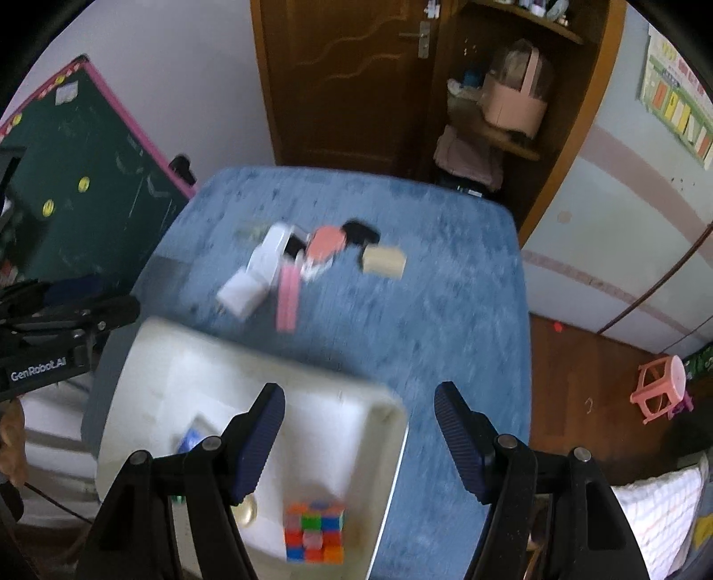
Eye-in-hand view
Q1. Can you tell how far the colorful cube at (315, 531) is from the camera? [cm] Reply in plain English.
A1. The colorful cube at (315, 531) sits 18.9 centimetres from the camera.

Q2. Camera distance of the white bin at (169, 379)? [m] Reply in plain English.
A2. Looking through the camera, the white bin at (169, 379) is about 0.299 metres away.

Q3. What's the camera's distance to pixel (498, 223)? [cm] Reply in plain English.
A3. The depth of pixel (498, 223) is 43.8 centimetres.

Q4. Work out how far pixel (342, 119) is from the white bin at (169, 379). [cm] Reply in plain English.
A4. The estimated distance from the white bin at (169, 379) to pixel (342, 119) is 135.8 centimetres.

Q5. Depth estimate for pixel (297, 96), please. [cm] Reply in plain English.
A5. Pixel (297, 96) has a depth from the camera of 103.1 centimetres.

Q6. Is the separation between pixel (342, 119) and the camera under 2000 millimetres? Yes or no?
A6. Yes

